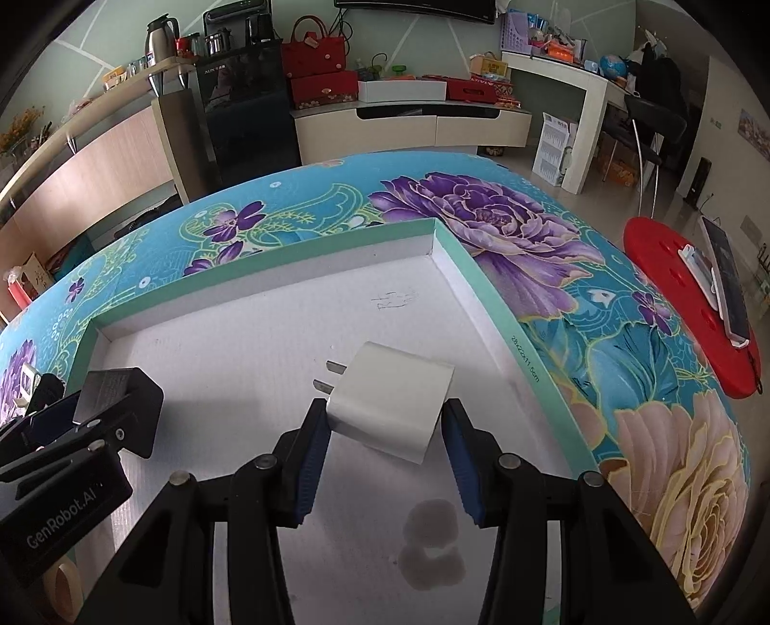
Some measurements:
Query: What would you say the width of the white charger is in cm?
Result: 4.2
